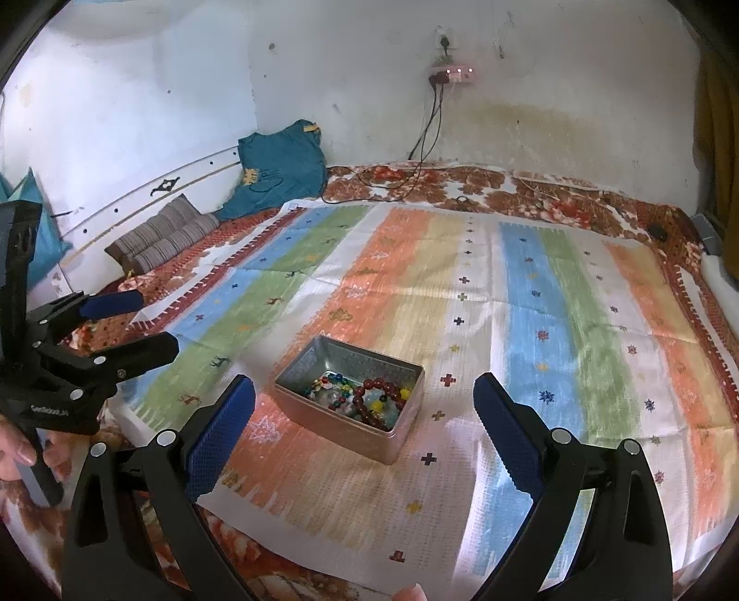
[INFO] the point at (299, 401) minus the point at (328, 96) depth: -73 centimetres
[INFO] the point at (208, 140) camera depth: 96 centimetres
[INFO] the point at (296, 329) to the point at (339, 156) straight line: 101 centimetres
